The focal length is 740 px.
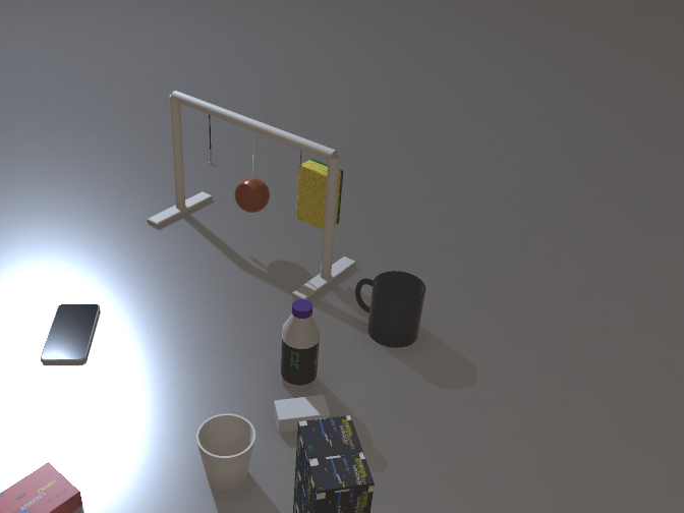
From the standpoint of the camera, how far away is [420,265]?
1457mm

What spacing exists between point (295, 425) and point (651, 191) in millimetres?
1148

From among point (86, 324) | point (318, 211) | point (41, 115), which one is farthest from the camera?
point (41, 115)

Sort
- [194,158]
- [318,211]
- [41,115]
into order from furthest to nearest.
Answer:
[41,115] > [194,158] > [318,211]

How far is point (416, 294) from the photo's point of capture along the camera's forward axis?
126.3 centimetres

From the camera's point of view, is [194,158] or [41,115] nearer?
[194,158]

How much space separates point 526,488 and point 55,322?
78.0 cm

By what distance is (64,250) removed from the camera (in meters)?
1.41

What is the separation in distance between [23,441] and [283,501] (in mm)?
373

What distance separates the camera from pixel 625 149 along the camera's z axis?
1.99 meters

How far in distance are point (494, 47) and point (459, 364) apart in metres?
1.74

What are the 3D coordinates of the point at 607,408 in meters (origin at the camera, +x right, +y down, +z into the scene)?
(0.406, 0.233, 1.161)

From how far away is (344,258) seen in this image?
143.7 cm

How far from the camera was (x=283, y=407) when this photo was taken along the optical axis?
107.2cm

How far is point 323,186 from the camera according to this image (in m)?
1.29

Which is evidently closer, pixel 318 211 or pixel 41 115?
pixel 318 211

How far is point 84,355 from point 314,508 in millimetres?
532

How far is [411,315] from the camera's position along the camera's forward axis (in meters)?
1.21

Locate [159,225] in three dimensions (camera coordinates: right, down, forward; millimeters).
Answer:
(-372, -63, 1501)

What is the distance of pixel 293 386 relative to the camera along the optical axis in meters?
1.13

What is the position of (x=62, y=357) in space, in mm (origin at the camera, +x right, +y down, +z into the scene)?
(-438, 159, 1149)

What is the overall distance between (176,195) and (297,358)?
22.98 inches
